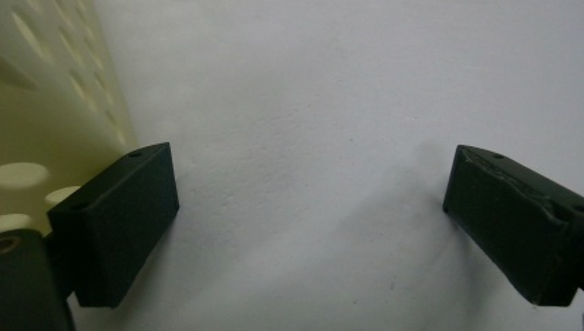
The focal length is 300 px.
**Question:** what depth is the spot at pixel (190,273) at
Roughly is fine. Tell me briefly.
**Answer:** 0.09 m or so.

**Question:** Find which of the spot at pixel (44,50) and the spot at pixel (411,218) lies farther from the camera. Tell me briefly.
**Answer:** The spot at pixel (411,218) is further away.

**Question:** distance camera the spot at pixel (354,199)
Roughly is fine. Tell me briefly.
**Answer:** Estimated at 0.10 m.

**Question:** Camera distance of the spot at pixel (375,160)? Roughly is fine. Tell me briefly.
**Answer:** The depth is 0.10 m.

**Question:** How far does the camera sit from the spot at pixel (303,255)? Roughly is fine. Tell me briefly.
**Answer:** I'd estimate 0.09 m.

**Question:** What distance is the spot at pixel (318,284) from the camera at? Roughly is fine. Tell me briefly.
**Answer:** 0.09 m from the camera.

**Question:** What's the 3D distance the spot at pixel (44,50) to the spot at pixel (190,273)? Roughly is fine. Tell me briefly.
**Answer:** Somewhere around 0.06 m.

